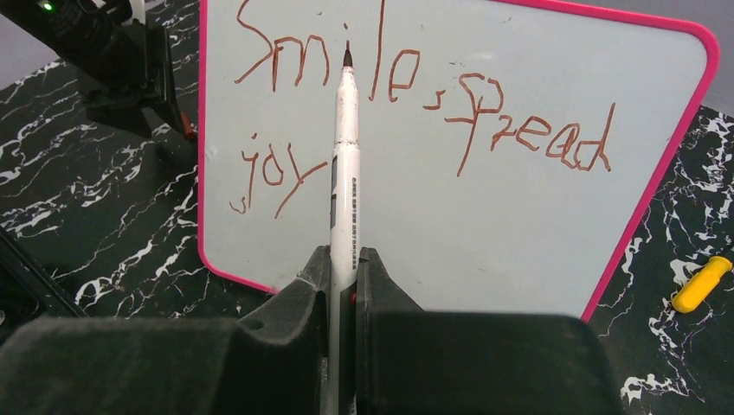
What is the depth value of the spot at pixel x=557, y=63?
approx. 239 mm
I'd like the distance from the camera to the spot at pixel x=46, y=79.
approx. 547 mm
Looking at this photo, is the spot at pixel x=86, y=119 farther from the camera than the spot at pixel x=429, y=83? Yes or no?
yes
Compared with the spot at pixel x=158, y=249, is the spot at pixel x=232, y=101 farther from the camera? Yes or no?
no
